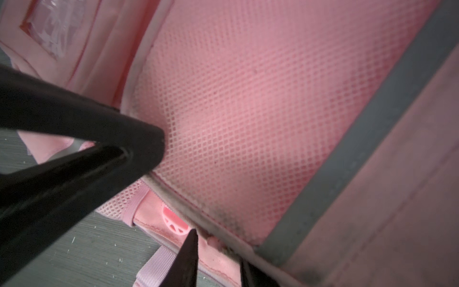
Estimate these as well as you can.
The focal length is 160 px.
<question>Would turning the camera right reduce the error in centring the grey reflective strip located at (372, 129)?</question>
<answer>yes</answer>
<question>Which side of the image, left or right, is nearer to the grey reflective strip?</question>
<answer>right</answer>
